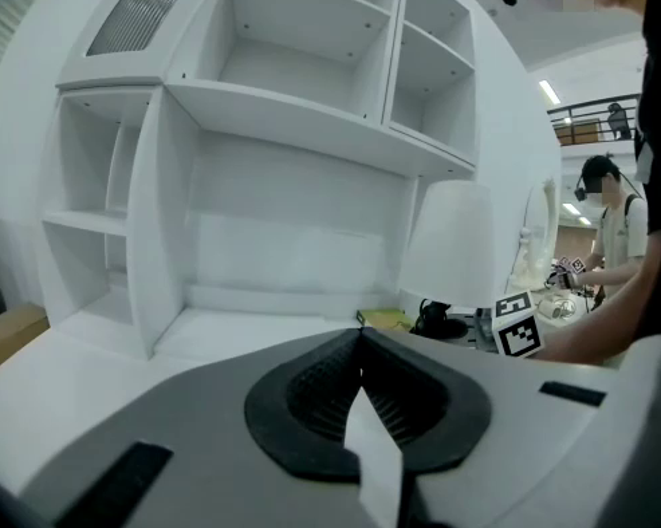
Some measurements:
checking depth order, the spot at [471, 185] or the spot at [283, 122] nearer the camera?
Answer: the spot at [471, 185]
Estimate the distance from the camera to the spot at [205, 335].
Answer: 45.4cm
The spot at [280, 283] from the spot at [187, 319], distance?
Answer: 27.9cm
What distance is the spot at [187, 319] from the camera at?
Answer: 49.2cm
For this image, determine the depth of the spot at [447, 237].
Answer: 23.8cm
For the log: distance between the spot at [409, 162] and the spot at [205, 335]?
Answer: 68.0cm
